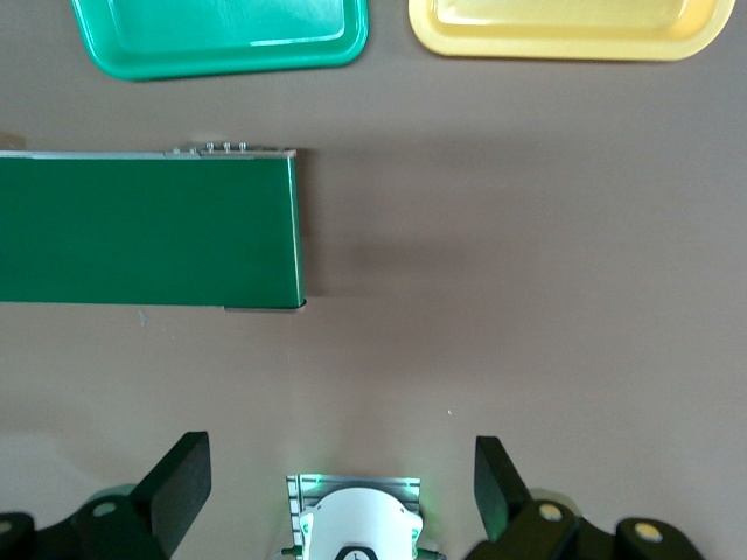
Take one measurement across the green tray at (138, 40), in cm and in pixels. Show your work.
Physical span ≈ 25.0 cm
Opposite edges: (83, 39), (365, 39)
Apparent span = 365 - 83 = 282 px
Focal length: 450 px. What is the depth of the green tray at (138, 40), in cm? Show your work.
Distance from the camera = focal length * physical span / apparent span = 450 * 25.0 / 282 = 39.9 cm
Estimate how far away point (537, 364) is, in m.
0.566
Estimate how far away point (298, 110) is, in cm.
43.9
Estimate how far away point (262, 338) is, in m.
0.562
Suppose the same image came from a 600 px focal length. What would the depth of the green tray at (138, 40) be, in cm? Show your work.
Distance from the camera = focal length * physical span / apparent span = 600 * 25.0 / 282 = 53.2 cm
